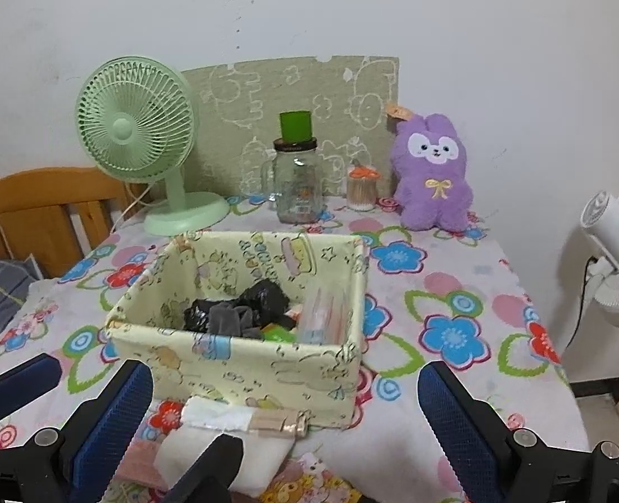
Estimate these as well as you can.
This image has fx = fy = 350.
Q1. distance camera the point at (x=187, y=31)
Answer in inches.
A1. 22.3

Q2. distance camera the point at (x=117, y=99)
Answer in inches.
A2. 16.8

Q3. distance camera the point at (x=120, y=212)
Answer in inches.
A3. 31.1

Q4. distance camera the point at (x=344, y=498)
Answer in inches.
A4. 7.3

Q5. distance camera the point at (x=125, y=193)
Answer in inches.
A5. 28.1

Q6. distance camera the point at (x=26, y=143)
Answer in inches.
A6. 28.0

